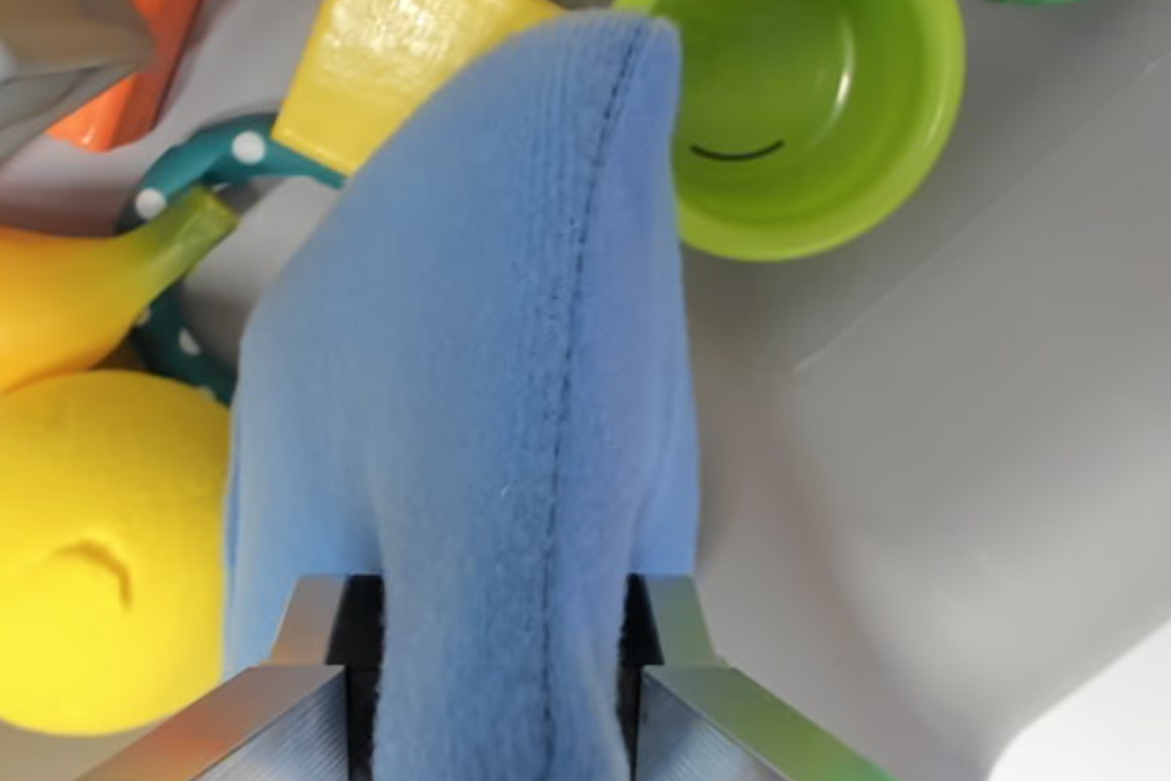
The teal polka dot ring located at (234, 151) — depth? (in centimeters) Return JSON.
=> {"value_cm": 18}
